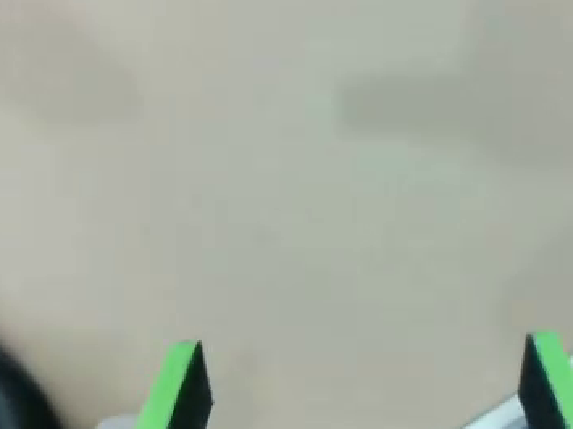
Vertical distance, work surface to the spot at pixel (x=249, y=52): 0 cm.
